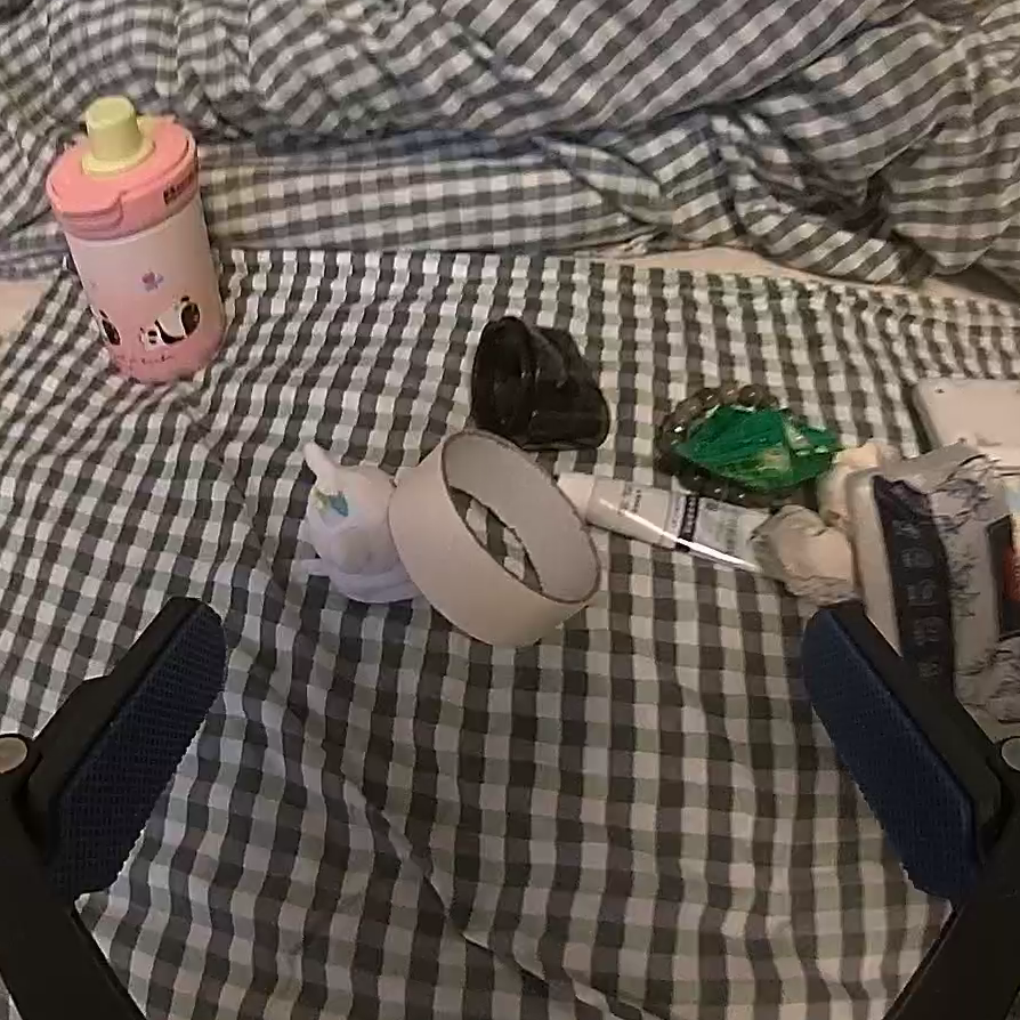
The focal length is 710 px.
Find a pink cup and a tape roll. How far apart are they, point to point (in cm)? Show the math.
Pink cup: at (123, 188), depth ≈ 28.9 cm
Tape roll: at (453, 569), depth ≈ 22.5 cm
Gap in the image plane ≈ 22.9 cm
Depth gap = 28.9 − 22.5 = 6.4 cm
Distance = √(gap in the image plane² + depth gap²) = √(22.9² + 6.4²) = 23.8 cm
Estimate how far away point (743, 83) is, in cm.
36.3
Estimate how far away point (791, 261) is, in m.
0.442
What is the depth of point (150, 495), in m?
0.315
